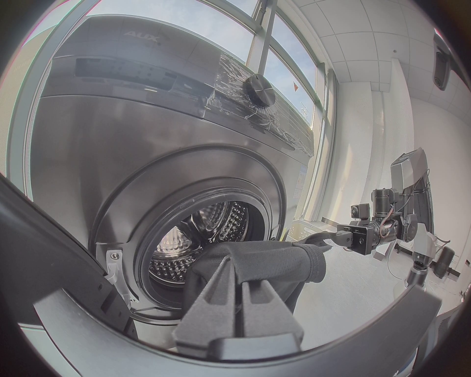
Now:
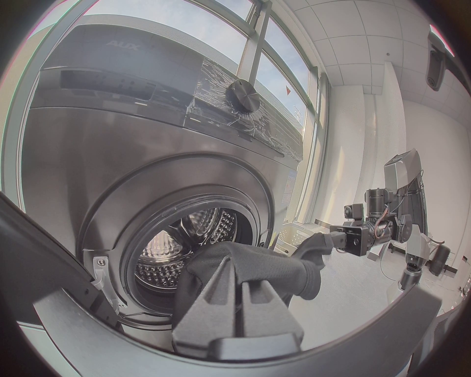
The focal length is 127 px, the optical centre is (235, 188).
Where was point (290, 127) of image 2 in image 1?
[302, 122]
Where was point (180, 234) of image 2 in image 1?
[190, 229]
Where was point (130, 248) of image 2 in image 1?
[145, 241]
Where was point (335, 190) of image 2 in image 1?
[343, 188]
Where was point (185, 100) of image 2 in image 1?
[205, 92]
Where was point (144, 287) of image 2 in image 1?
[156, 281]
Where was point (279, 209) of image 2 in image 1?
[290, 204]
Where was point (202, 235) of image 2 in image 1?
[211, 231]
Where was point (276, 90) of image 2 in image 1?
[282, 87]
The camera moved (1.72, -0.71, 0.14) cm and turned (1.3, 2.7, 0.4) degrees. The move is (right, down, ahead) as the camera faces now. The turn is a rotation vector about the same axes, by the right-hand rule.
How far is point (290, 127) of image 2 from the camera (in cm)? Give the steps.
Match in image 1: (302, 122)
Lens distortion: too large to triangulate
Depth ≈ 31.8 cm
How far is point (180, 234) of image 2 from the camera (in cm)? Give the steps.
Match in image 1: (190, 229)
Lens distortion: small
With the camera's turn undone = (190, 229) rotated by (-1.3, -2.7, -0.4) degrees = (183, 233)
Parallax in x = 183 − 180 = 3 px, too small to triangulate
Depth ≈ 49.7 cm
